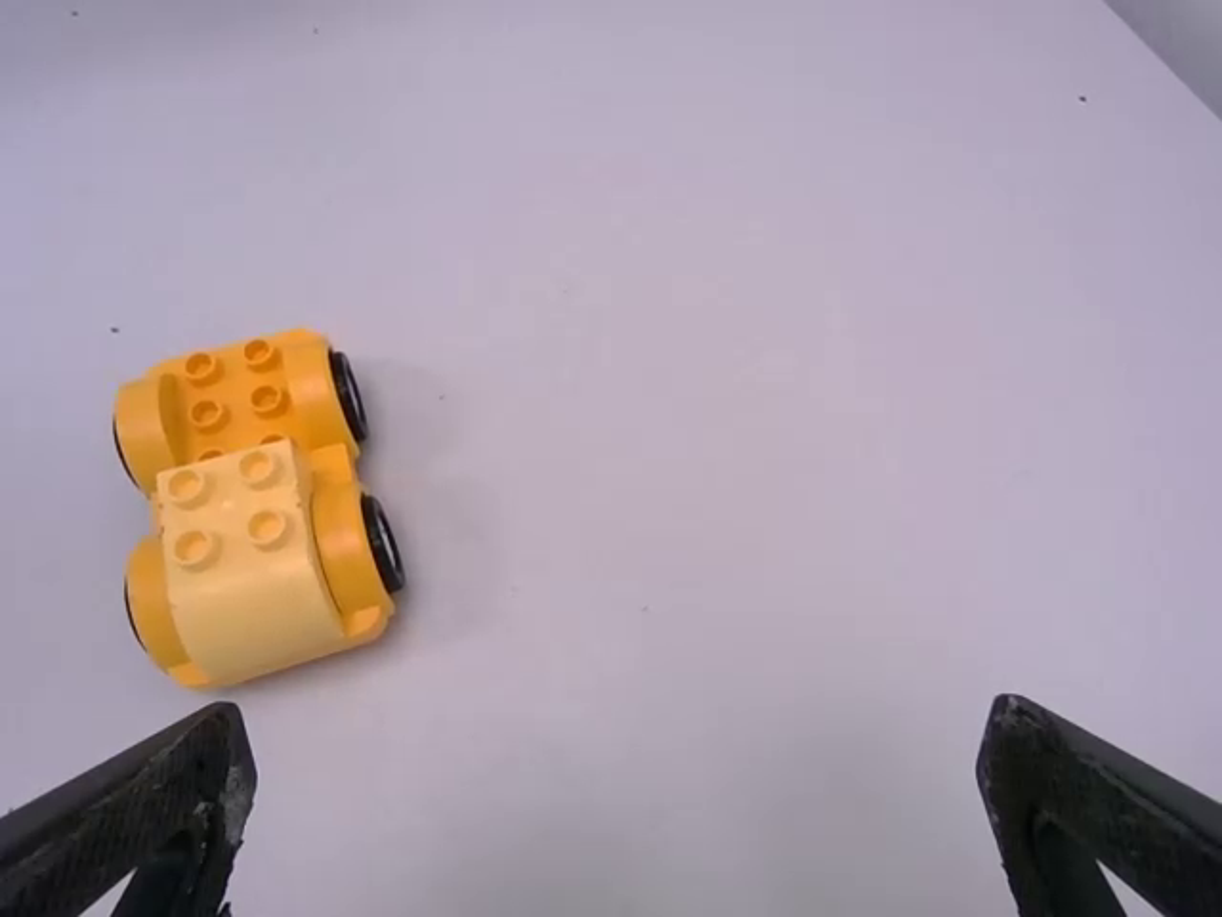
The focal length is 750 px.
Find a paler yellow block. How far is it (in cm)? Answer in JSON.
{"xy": [270, 568], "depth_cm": 16.9}
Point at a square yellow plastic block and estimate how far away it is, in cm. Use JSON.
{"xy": [252, 610], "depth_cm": 16.8}
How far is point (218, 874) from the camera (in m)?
0.087
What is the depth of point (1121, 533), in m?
0.226
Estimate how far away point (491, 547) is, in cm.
21.4
